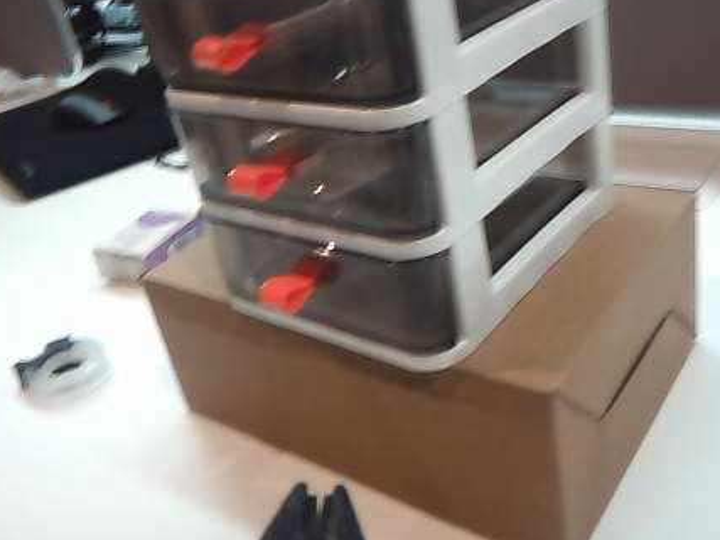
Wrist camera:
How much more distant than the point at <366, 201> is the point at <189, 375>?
5.8 inches.
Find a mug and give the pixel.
Not found.
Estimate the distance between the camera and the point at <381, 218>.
10.9 inches.
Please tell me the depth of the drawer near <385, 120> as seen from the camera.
9.8 inches.
